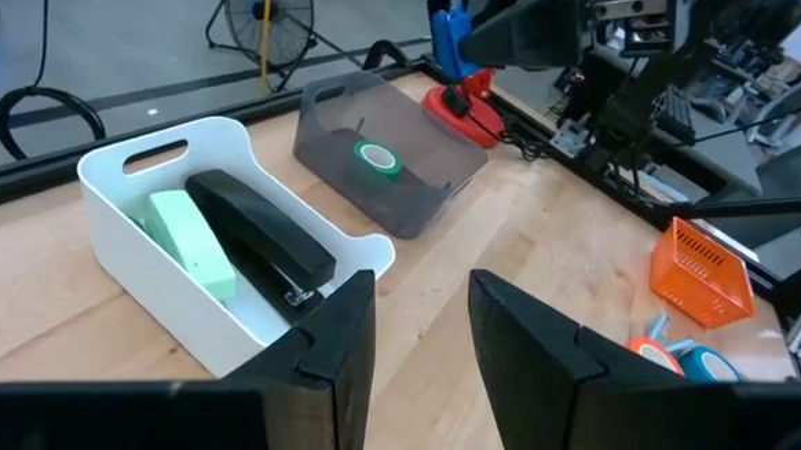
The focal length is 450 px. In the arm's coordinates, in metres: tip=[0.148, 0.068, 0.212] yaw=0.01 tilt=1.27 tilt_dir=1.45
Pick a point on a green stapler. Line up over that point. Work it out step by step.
Green stapler: pixel (193, 240)
Spot straight below the gripper: below the picture
Error right in the picture ~ -0.078 m
Error up in the picture ~ 0.149 m
Picture right, in the arm's axes = (cos(yaw), sin(yaw)) = (cos(0.01), sin(0.01)) = (1.000, 0.010)
Picture up, in the arm's axes = (-sin(yaw), cos(yaw)) = (-0.010, 1.000)
Move = error right * picture right + error up * picture up = -0.078 * (1.000, 0.010) + 0.149 * (-0.010, 1.000) = (-0.079, 0.148) m
New position = tip + move = (0.148, 0.068) + (-0.079, 0.148) = (0.069, 0.216) m
Length of the move = sqrt((-0.079)**2 + 0.148**2) = 0.168 m
Lined up already (within 0.02 m)? 0.168 >= 0.02, so no
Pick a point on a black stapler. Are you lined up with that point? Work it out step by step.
Black stapler: pixel (263, 237)
Spot straight below the gripper: below the picture
Error right in the picture ~ -0.032 m
Error up in the picture ~ 0.172 m
Picture right, in the arm's axes = (cos(yaw), sin(yaw)) = (cos(0.01), sin(0.01)) = (1.000, 0.010)
Picture up, in the arm's axes = (-sin(yaw), cos(yaw)) = (-0.010, 1.000)
Move = error right * picture right + error up * picture up = -0.032 * (1.000, 0.010) + 0.172 * (-0.010, 1.000) = (-0.034, 0.172) m
New position = tip + move = (0.148, 0.068) + (-0.034, 0.172) = (0.114, 0.240) m
Length of the move = sqrt((-0.034)**2 + 0.172**2) = 0.175 m
Lined up (within 0.02 m)? 0.175 >= 0.02, so no
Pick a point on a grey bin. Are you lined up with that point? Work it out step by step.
Grey bin: pixel (410, 196)
Spot straight below the gripper: below the picture
Error right in the picture ~ 0.093 m
Error up in the picture ~ 0.280 m
Picture right, in the arm's axes = (cos(yaw), sin(yaw)) = (cos(0.01), sin(0.01)) = (1.000, 0.010)
Picture up, in the arm's axes = (-sin(yaw), cos(yaw)) = (-0.010, 1.000)
Move = error right * picture right + error up * picture up = 0.093 * (1.000, 0.010) + 0.280 * (-0.010, 1.000) = (0.090, 0.281) m
New position = tip + move = (0.148, 0.068) + (0.090, 0.281) = (0.238, 0.349) m
Length of the move = sqrt(0.090**2 + 0.281**2) = 0.295 m
Lined up (within 0.02 m)? 0.295 >= 0.02, so no
